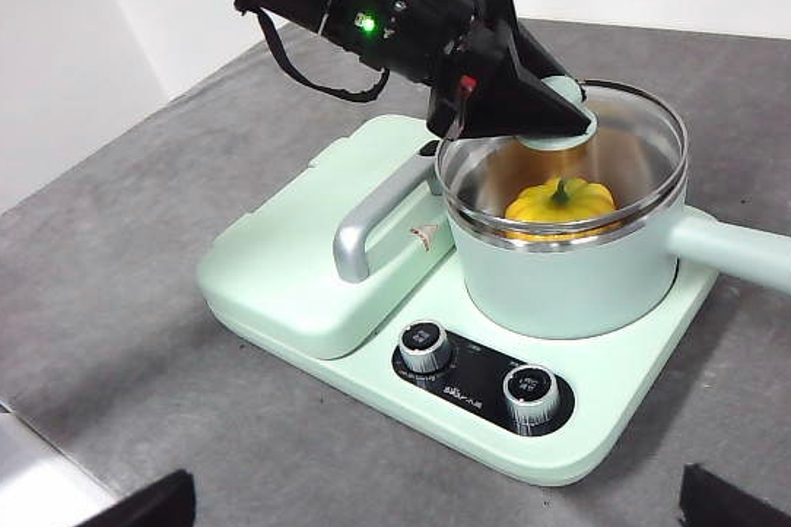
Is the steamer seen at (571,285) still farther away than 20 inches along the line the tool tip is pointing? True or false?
False
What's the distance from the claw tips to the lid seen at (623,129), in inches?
15.3 inches
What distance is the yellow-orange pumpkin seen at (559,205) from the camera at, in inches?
17.6 inches
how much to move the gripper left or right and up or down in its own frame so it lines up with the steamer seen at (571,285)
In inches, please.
3.3 inches to the right, then 1.9 inches down
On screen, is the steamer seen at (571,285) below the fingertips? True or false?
False
